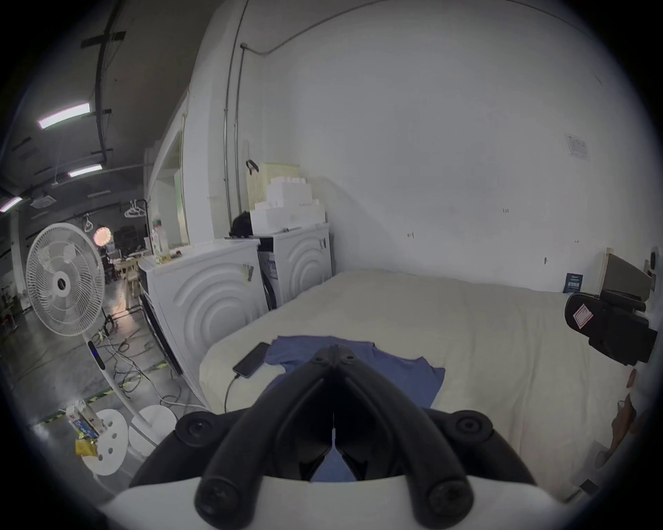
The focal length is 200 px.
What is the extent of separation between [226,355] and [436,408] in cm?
67.8

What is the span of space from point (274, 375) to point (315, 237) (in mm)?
972

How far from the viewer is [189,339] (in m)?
0.635

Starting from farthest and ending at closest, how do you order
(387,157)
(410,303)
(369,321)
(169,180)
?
(169,180) → (387,157) → (410,303) → (369,321)

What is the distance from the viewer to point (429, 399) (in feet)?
1.239

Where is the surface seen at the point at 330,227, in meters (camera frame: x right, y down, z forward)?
(-0.012, -0.319, 1.608)

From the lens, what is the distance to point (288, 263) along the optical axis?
113.0 centimetres

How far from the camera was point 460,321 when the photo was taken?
0.662 meters

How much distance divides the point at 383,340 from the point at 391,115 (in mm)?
1399

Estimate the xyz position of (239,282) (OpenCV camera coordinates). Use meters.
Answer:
(-0.433, 0.078, 0.855)

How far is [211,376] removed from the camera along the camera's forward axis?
523 mm

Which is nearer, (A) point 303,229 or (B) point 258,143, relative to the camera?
(A) point 303,229

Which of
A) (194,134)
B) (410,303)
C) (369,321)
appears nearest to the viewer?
(369,321)

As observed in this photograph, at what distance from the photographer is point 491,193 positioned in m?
0.886

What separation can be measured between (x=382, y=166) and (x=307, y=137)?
751 millimetres

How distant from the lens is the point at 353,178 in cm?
137.7

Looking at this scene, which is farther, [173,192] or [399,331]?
[173,192]

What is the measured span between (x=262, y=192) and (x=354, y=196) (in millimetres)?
673

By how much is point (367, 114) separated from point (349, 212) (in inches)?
31.03

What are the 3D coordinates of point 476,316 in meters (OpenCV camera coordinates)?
(0.607, 0.214, 0.665)

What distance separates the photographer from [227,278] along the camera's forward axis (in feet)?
2.617

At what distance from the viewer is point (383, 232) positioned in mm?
1369
